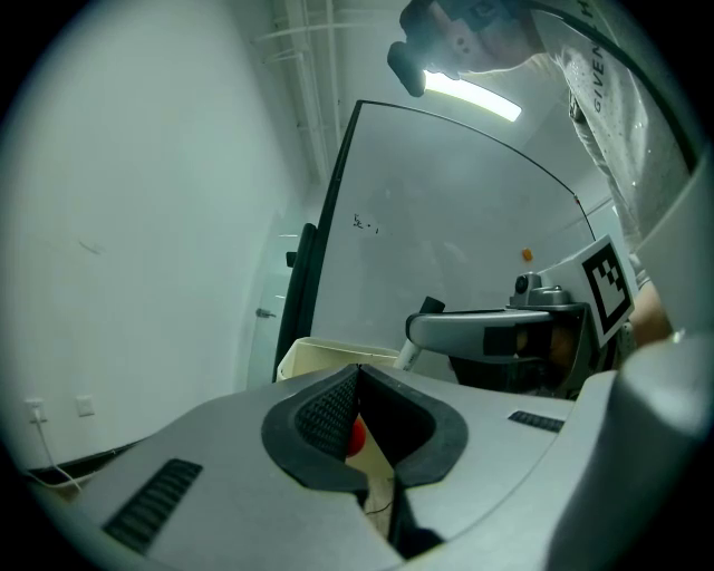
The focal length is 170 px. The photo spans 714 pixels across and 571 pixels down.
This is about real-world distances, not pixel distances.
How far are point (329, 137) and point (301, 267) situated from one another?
293.8 cm

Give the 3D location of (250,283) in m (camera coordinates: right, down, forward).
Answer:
(-1.128, -0.011, 1.608)

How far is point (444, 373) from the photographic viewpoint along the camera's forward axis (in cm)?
21.1

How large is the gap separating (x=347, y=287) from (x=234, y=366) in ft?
6.043

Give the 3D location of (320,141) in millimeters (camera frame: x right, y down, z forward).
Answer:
(-566, -2234, 2114)

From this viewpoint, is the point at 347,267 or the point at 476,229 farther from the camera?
the point at 476,229

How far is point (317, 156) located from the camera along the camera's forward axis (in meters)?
2.345

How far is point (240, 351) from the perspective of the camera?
1.461 metres

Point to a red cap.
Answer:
[353, 437]

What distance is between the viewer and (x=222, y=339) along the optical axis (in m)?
1.233

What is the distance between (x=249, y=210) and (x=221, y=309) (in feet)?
3.270

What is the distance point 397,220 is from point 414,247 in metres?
0.056

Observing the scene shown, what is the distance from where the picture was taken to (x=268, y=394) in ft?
0.215

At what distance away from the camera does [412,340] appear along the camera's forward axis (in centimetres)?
12.6

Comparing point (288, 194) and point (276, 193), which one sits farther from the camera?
point (288, 194)

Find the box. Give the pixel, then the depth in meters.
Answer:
[324, 355], 0.162 meters

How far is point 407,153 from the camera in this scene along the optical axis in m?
0.335

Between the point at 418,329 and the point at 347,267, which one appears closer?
the point at 418,329

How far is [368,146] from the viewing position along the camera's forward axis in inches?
13.04
